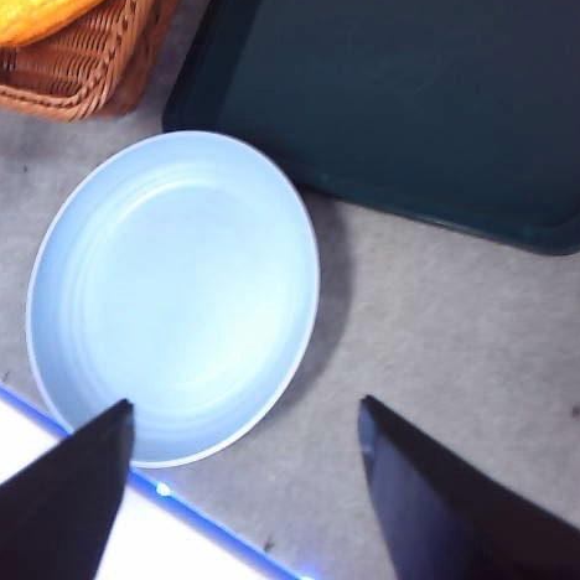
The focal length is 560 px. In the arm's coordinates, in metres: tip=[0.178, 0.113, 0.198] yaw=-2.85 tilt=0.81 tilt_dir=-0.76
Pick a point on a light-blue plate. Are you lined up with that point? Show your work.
Light-blue plate: at (174, 300)
Spot straight below the gripper: (412, 442)
Offset right in the image ≈ -0.136 m
Offset up in the image ≈ 0.085 m
Image right, in the arm's axes = (cos(yaw), sin(yaw)) = (cos(-2.85), sin(-2.85)) = (-0.958, -0.287)
Image up, in the arm's axes = (-sin(yaw), cos(yaw)) = (0.287, -0.958)
Move = offset right * image right + offset up * image up = -0.136 * (-0.958, -0.287) + 0.085 * (0.287, -0.958) = (0.155, -0.042) m
Goal = tip + move = (0.178, 0.113) + (0.155, -0.042) = (0.333, 0.071) m
Distance to move = sqrt(0.155^2 + (-0.042)^2) = 0.161 m
Lined up (within 0.02 m)? 0.161 >= 0.02, so no
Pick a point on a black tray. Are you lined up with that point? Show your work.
Black tray: at (465, 108)
Spot straight below the gripper: (412, 442)
Offset right in the image ≈ 0.043 m
Offset up in the image ≈ 0.167 m
Image right, in the arm's axes = (cos(yaw), sin(yaw)) = (cos(-2.85), sin(-2.85)) = (-0.958, -0.287)
Image up, in the arm's axes = (-sin(yaw), cos(yaw)) = (0.287, -0.958)
Move = offset right * image right + offset up * image up = 0.043 * (-0.958, -0.287) + 0.167 * (0.287, -0.958) = (0.007, -0.172) m
Goal = tip + move = (0.178, 0.113) + (0.007, -0.172) = (0.185, -0.059) m
Distance to move = sqrt(0.007^2 + (-0.172)^2) = 0.172 m
Lined up (within 0.02 m)? 0.172 >= 0.02, so no
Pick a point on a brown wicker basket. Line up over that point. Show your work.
Brown wicker basket: at (52, 83)
Spot straight below the gripper: (412, 442)
Offset right in the image ≈ -0.234 m
Offset up in the image ≈ 0.257 m
Image right, in the arm's axes = (cos(yaw), sin(yaw)) = (cos(-2.85), sin(-2.85)) = (-0.958, -0.287)
Image up, in the arm's axes = (-sin(yaw), cos(yaw)) = (0.287, -0.958)
Move = offset right * image right + offset up * image up = -0.234 * (-0.958, -0.287) + 0.257 * (0.287, -0.958) = (0.298, -0.179) m
Goal = tip + move = (0.178, 0.113) + (0.298, -0.179) = (0.476, -0.066) m
Distance to move = sqrt(0.298^2 + (-0.179)^2) = 0.348 m
Lined up to begin with (within 0.02 m)? 0.348 >= 0.02, so no
